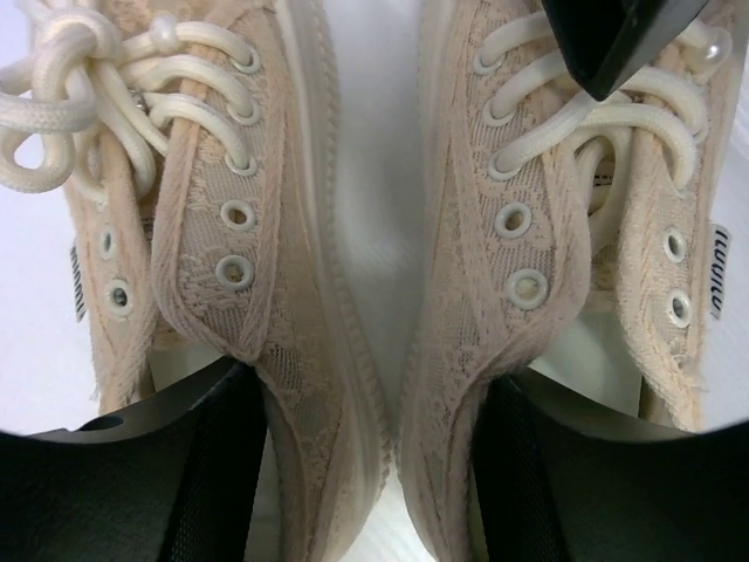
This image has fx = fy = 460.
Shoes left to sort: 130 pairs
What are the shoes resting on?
A white surface

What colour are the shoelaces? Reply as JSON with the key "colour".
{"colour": "cream"}

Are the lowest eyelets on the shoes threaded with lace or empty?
Empty

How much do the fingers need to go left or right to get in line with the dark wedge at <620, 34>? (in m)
0.042 right

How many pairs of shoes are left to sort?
130 pairs

